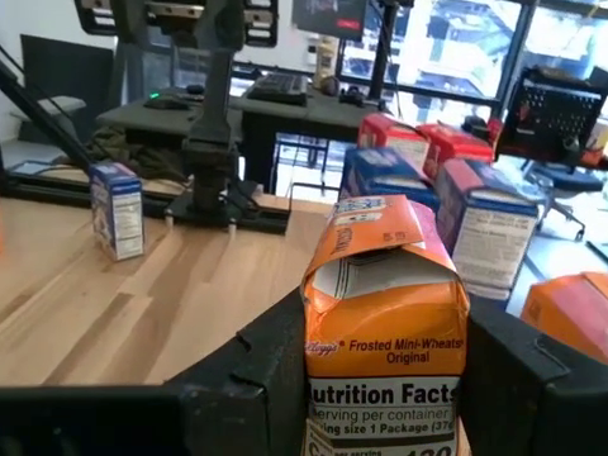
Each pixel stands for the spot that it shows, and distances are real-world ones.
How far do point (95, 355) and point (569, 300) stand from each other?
45.4cm

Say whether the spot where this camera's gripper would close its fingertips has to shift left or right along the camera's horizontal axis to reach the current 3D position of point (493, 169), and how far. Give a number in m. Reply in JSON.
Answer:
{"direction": "right", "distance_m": 0.095}

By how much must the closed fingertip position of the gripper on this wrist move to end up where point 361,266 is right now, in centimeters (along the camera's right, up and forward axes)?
(-0.8, 1.0, -1.8)

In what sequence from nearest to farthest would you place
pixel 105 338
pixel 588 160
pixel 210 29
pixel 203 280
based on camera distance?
pixel 210 29, pixel 105 338, pixel 203 280, pixel 588 160

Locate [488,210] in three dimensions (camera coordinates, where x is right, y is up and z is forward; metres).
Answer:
(0.093, 0.009, 0.200)

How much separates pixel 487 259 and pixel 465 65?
12.951 feet

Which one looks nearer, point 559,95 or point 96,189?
point 96,189

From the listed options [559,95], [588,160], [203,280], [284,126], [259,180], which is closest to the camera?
[203,280]

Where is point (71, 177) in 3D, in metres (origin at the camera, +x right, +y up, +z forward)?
(-0.443, 0.096, 0.826)

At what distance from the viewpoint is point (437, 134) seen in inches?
14.02

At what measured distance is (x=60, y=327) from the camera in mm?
476

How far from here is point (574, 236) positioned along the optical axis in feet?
10.56

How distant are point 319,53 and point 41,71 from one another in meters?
3.00

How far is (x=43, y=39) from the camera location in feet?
11.25

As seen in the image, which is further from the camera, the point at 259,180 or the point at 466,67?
the point at 466,67

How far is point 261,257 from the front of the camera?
66.2 centimetres

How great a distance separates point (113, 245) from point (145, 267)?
0.171ft

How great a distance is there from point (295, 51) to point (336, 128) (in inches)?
102.57

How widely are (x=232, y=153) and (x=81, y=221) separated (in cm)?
26.9

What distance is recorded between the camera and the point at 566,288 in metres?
0.12

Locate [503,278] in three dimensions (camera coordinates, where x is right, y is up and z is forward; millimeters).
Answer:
(108, -27, 212)

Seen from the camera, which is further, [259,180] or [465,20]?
[465,20]

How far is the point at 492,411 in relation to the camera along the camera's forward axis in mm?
70

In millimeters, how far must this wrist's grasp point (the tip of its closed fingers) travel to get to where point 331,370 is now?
32

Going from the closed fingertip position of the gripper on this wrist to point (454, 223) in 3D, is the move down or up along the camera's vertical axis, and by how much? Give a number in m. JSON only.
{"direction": "up", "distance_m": 0.021}

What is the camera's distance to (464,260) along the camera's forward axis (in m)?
0.21

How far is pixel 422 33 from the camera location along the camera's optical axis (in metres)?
3.56
